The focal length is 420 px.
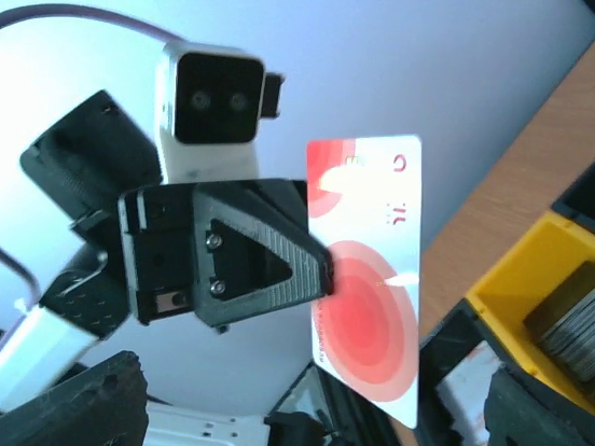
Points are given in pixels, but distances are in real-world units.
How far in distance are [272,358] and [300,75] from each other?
0.511 meters

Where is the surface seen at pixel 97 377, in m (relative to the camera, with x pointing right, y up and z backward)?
(-0.038, -0.030, -0.082)

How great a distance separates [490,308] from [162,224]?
34.1 centimetres

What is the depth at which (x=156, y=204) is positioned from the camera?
7.35 inches

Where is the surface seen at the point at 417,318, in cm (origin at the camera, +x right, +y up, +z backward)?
(3.3, -2.7, -11.6)

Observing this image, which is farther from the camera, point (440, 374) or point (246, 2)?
point (246, 2)

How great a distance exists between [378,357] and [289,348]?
2.293 ft

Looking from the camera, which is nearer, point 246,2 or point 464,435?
point 464,435

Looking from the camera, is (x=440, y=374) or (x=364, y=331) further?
(x=440, y=374)

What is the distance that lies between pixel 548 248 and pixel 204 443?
40.5 centimetres

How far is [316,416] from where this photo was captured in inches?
2.56

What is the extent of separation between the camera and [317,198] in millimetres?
150

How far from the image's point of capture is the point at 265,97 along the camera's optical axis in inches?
8.24

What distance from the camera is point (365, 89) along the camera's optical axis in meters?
0.677

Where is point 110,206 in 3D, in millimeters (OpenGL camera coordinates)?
(-112, 10, -258)

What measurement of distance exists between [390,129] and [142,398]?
665mm

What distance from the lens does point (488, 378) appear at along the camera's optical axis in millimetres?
412

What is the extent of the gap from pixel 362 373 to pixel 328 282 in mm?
32

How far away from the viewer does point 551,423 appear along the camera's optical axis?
7.0 centimetres

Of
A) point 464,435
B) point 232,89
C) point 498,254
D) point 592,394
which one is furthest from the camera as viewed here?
point 498,254

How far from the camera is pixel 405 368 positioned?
0.398ft

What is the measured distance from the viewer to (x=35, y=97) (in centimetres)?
62.3

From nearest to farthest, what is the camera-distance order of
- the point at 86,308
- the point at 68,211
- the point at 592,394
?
the point at 68,211 → the point at 86,308 → the point at 592,394
